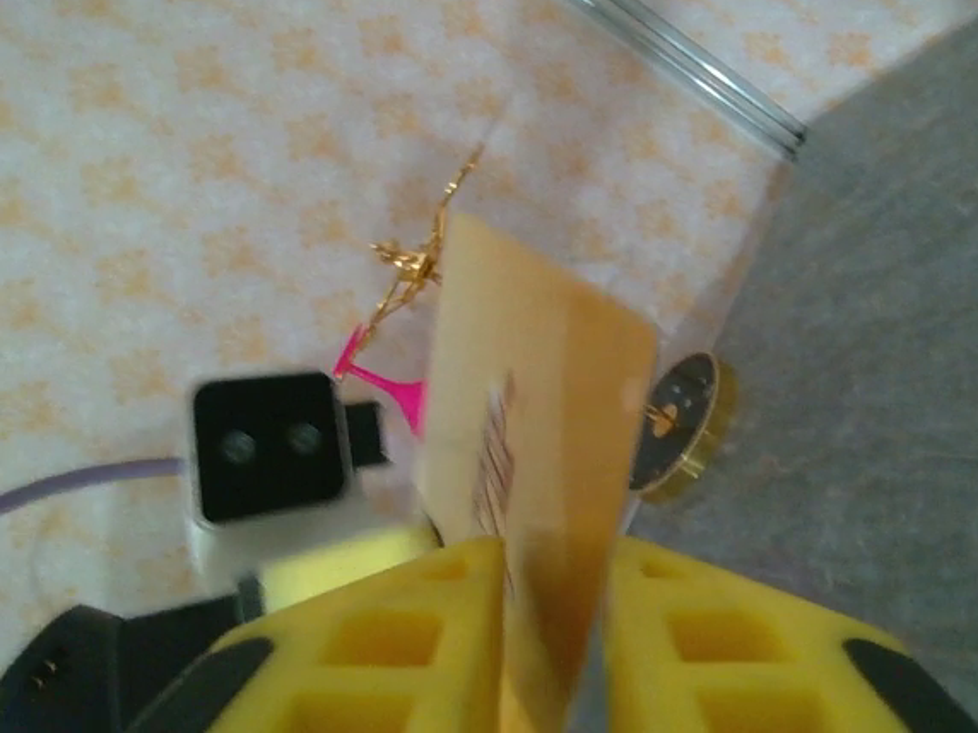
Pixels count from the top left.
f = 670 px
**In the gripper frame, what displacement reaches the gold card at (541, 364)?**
left: 0.2 centimetres, then up: 2.8 centimetres, then forward: 0.8 centimetres

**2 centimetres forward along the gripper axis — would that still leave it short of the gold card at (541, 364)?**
nope

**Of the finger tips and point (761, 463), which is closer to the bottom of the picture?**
the finger tips

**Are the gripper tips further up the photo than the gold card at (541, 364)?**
nope

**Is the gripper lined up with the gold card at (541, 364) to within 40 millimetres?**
yep

